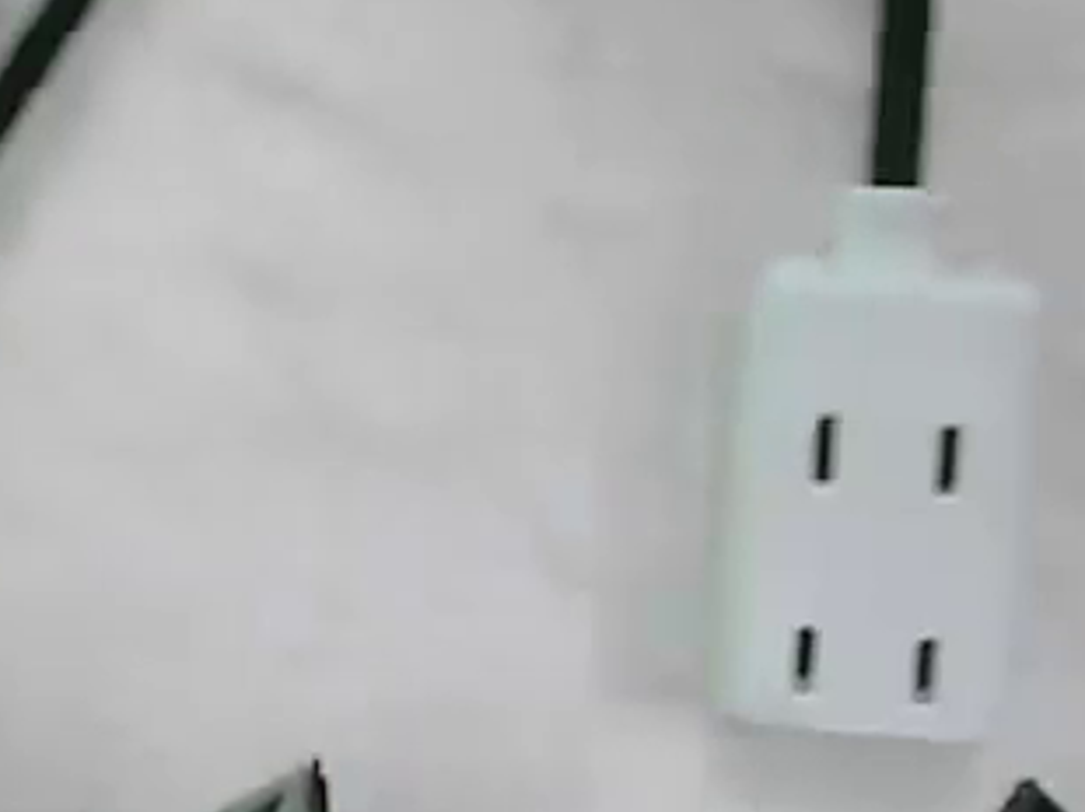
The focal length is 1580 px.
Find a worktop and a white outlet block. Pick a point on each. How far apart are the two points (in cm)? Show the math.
Worktop: pixel (425, 222), depth ≈ 18.2 cm
White outlet block: pixel (876, 512), depth ≈ 17.8 cm
Offset across the image ≈ 6.1 cm
Depth offset = 18.2 − 17.8 = 0.4 cm
Distance = √(offset across the image² + depth offset²) = √(6.1² + 0.4²) = 6.1 cm
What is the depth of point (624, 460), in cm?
18.3
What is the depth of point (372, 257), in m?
0.184
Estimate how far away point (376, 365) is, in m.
0.186
